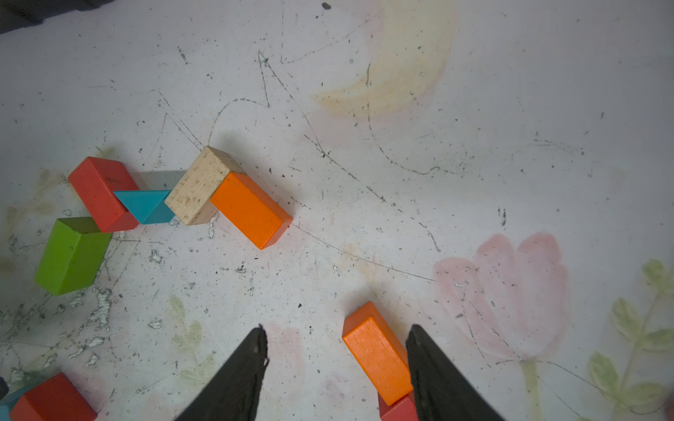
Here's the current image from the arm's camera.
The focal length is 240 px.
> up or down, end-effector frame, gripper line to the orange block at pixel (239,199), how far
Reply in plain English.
The up/down move of the end effector in its own frame that lines it up with the orange block at pixel (239,199) is 0.007 m up.
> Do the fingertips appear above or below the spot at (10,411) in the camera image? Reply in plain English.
The fingertips appear above the spot at (10,411) in the camera image.
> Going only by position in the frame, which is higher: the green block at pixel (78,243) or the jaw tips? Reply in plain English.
In the frame, the green block at pixel (78,243) appears higher than the jaw tips.
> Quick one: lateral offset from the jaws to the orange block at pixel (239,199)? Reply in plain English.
In the left-right direction, the orange block at pixel (239,199) is displaced from the claw by 0.078 m to the left.
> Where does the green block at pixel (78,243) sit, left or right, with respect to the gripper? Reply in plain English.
Measured against the claw, the green block at pixel (78,243) lies left.
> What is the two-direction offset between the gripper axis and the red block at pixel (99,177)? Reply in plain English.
The end effector points straight at the red block at pixel (99,177) after shifting 0.208 m to the left and 0.016 m up.
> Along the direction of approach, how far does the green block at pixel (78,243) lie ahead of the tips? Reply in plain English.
Looking down the gripper's axis, the fingertips are behind the green block at pixel (78,243) by 0.113 m.
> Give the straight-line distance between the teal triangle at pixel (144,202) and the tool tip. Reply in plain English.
The Euclidean distance from the gripper fingertips to the teal triangle at pixel (144,202) is 0.204 m.
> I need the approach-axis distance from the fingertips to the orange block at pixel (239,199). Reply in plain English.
The along-axis distance from the fingertips to the orange block at pixel (239,199) works out to 0.113 m.
